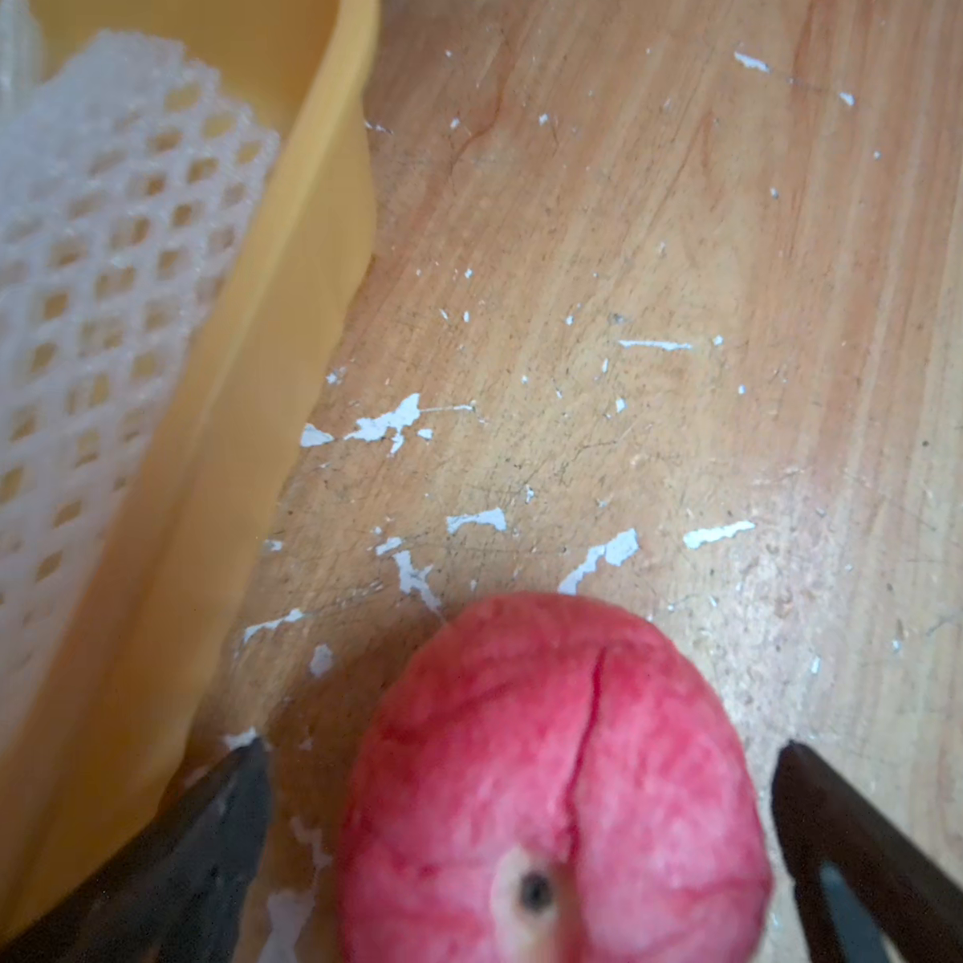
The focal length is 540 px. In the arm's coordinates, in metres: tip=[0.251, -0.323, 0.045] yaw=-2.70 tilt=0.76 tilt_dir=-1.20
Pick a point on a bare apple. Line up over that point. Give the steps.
Bare apple: at (552, 776)
Spot straight below the gripper: (521, 770)
Error right in the picture ≈ 0.001 m
Error up in the picture ≈ 0.006 m
Picture right, in the arm's axes = (cos(yaw), sin(yaw)) = (cos(-2.70), sin(-2.70)) = (-0.904, -0.427)
Picture up, in the arm's axes = (-sin(yaw), cos(yaw)) = (0.427, -0.904)
Move = error right × picture right + error up × picture up = 0.001 × (-0.904, -0.427) + 0.006 × (0.427, -0.904) = (0.002, -0.006) m
Target = tip + move = (0.251, -0.323) + (0.002, -0.006) = (0.253, -0.329) m
Length of the move = √(0.002² + (-0.006)²) = 0.006 m
Lined up already (within 0.02 m)? 0.006 < 0.02, so yes
